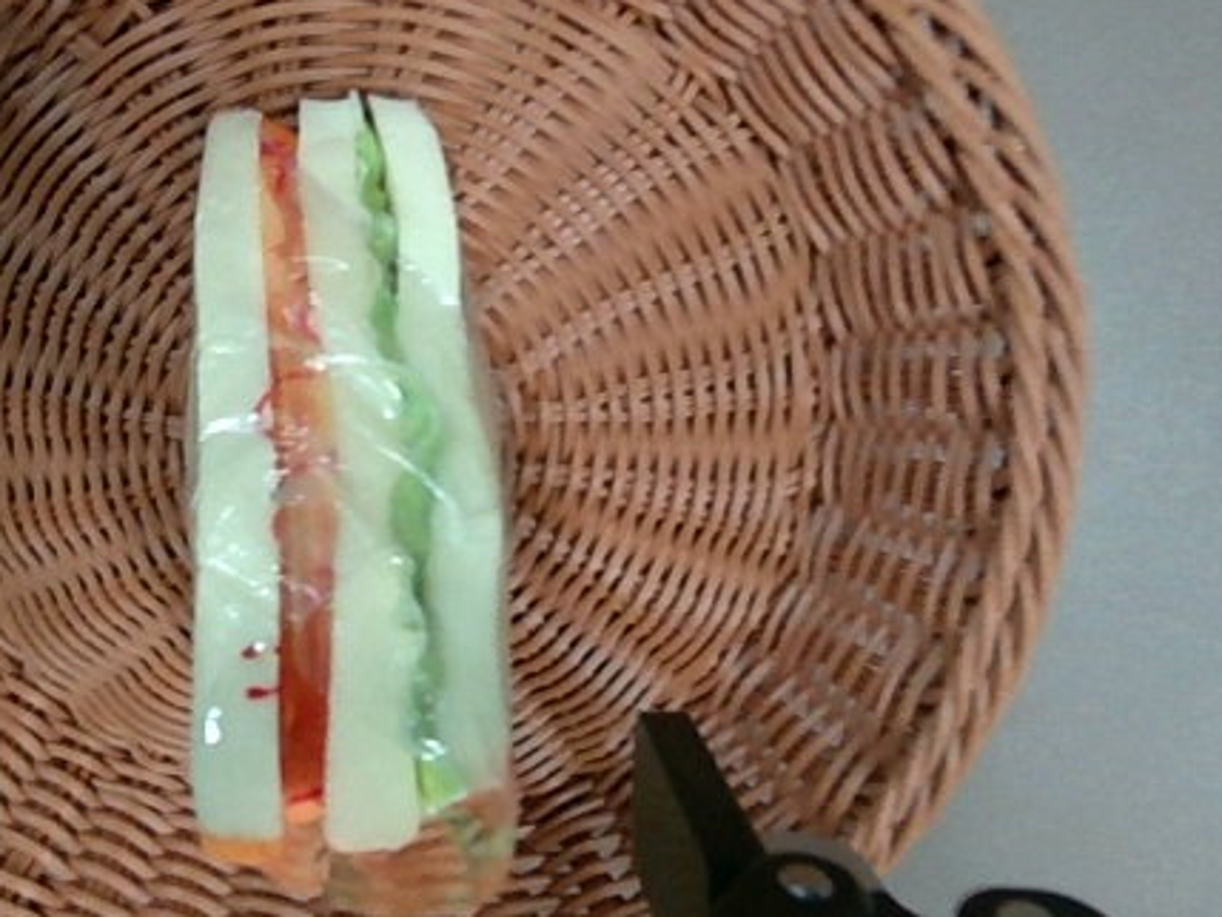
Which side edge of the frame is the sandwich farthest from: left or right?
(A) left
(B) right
B
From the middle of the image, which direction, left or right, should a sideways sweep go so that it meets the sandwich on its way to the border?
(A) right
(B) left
B
